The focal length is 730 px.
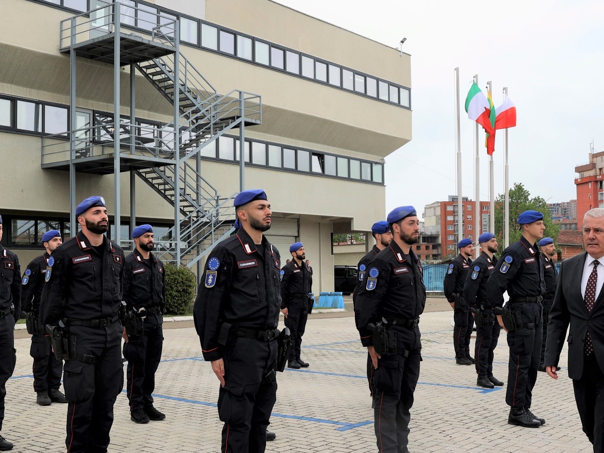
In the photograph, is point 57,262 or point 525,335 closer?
point 57,262

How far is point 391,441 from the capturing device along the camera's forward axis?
5.86 metres

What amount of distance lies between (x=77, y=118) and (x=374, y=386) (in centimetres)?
2143

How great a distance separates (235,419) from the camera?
4670mm

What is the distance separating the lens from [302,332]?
13.0 m

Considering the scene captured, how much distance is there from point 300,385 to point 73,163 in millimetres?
15411

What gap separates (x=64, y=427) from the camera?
7.58 meters

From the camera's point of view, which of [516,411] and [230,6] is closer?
[516,411]

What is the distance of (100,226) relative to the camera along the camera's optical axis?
5.72 m

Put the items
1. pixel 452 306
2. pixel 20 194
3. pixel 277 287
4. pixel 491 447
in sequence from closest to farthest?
pixel 277 287
pixel 491 447
pixel 452 306
pixel 20 194

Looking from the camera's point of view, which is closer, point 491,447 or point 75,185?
point 491,447

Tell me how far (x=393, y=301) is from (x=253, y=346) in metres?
1.73

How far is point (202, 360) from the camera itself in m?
13.8

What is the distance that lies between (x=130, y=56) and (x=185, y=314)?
28.8 ft

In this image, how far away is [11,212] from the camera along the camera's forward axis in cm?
2454

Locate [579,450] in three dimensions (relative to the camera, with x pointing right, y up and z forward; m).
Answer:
(2.48, -2.00, 6.32)

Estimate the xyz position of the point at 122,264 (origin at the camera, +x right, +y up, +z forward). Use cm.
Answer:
(-151, -32, 622)

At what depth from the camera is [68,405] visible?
603 centimetres

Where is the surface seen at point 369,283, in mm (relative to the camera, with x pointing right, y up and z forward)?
(566, -486, 6108)

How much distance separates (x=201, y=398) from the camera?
950 centimetres

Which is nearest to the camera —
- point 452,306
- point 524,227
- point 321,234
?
point 524,227

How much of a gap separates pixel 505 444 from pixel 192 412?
3686mm

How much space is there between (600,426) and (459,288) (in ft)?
28.1
